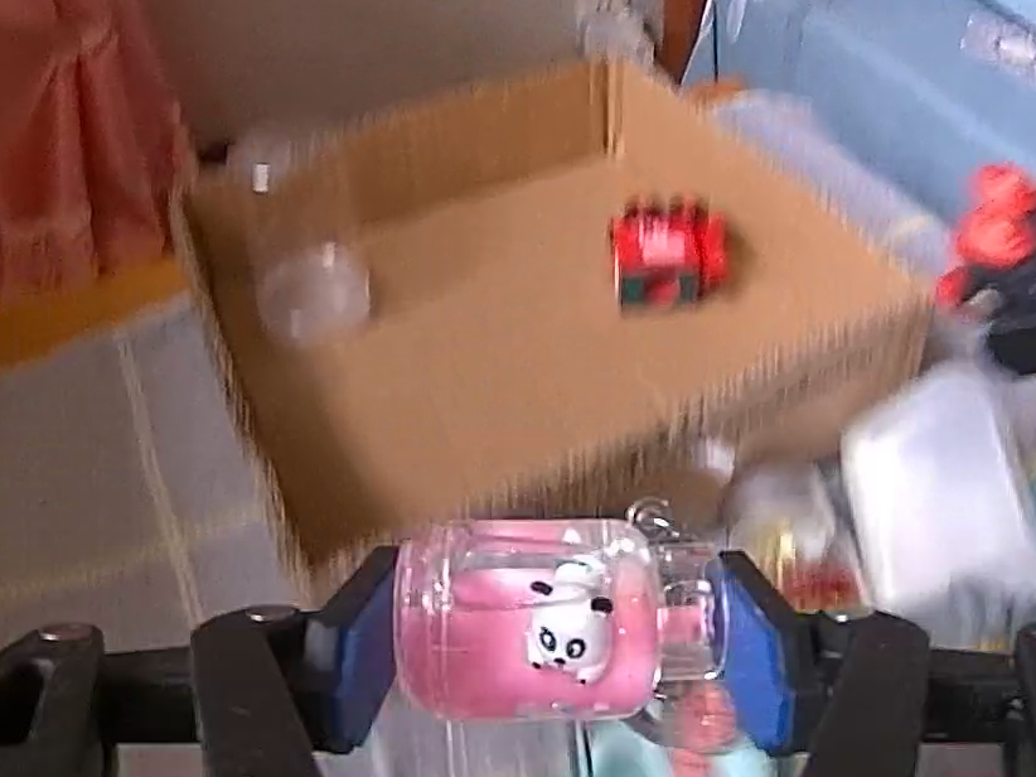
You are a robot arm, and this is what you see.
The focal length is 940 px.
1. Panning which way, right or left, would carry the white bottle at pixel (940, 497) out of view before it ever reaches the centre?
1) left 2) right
1
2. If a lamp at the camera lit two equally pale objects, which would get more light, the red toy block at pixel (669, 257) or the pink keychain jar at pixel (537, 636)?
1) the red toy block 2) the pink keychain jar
2
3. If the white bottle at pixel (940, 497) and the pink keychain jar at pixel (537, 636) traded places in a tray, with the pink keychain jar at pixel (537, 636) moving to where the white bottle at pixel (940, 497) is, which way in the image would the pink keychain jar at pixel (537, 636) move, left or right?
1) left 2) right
2
